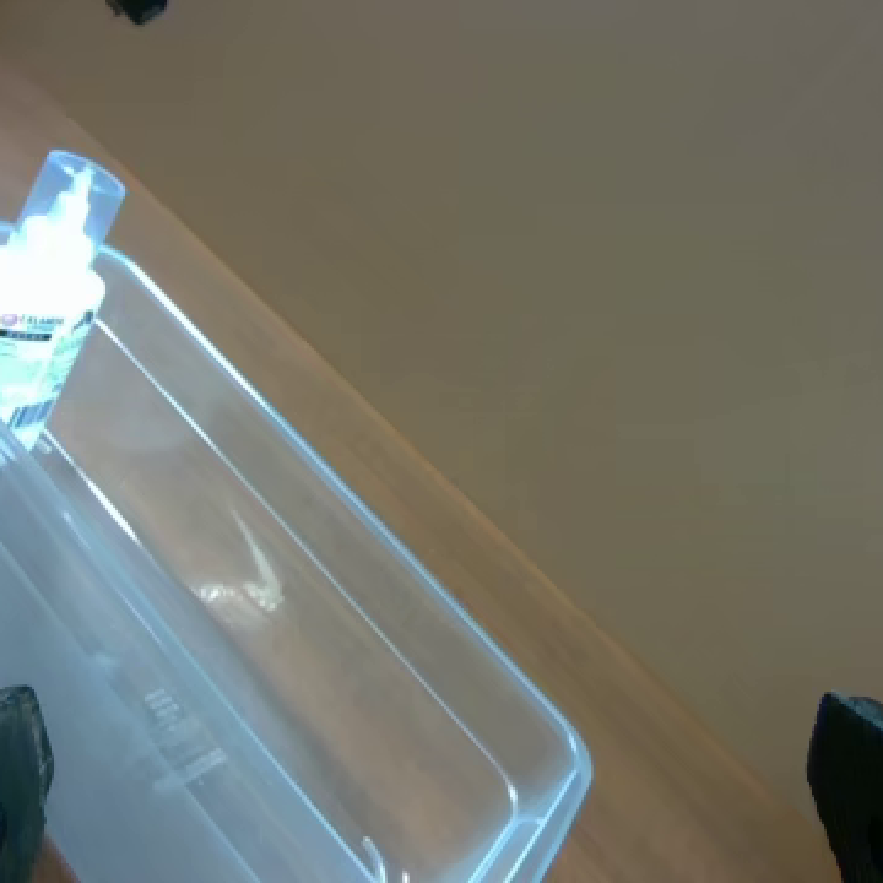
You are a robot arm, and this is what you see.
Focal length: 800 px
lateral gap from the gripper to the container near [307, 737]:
6.4 centimetres left
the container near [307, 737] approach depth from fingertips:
19.1 centimetres
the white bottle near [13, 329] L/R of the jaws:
left
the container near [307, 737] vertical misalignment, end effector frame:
19.3 centimetres down
